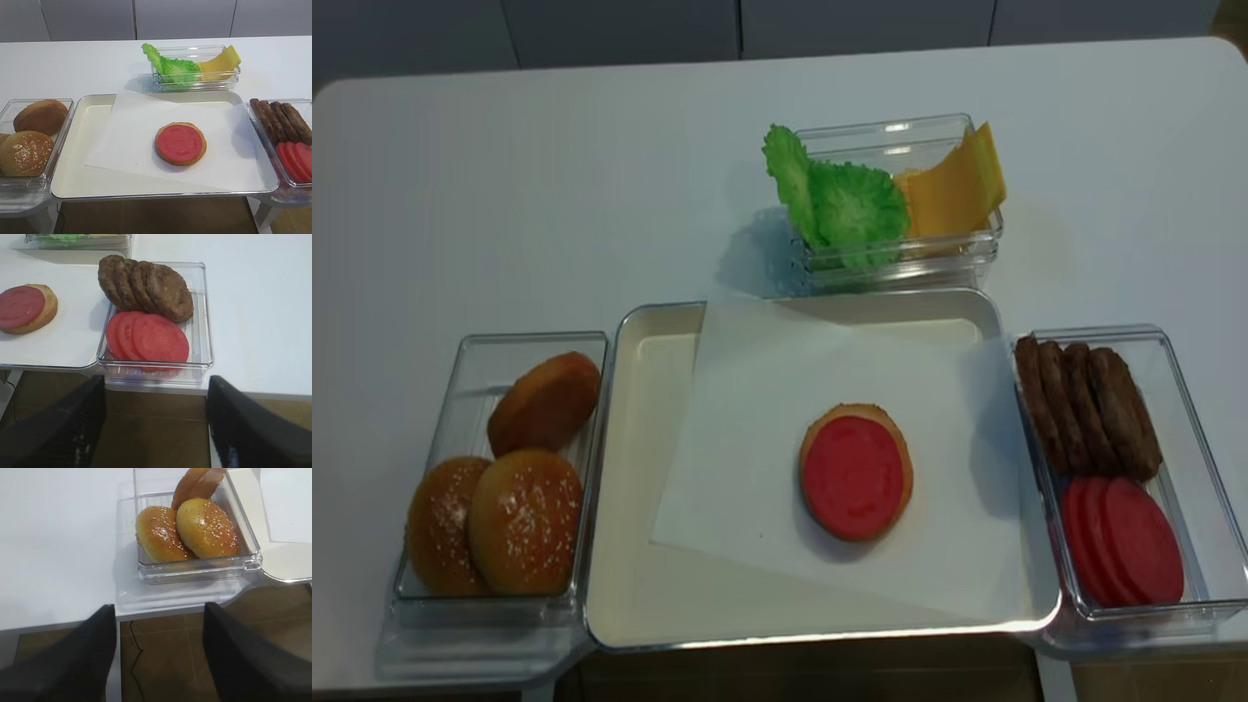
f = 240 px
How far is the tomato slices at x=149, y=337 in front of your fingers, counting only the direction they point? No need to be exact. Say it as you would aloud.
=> eighteen centimetres
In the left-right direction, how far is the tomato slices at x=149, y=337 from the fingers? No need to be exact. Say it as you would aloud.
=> left: one centimetre
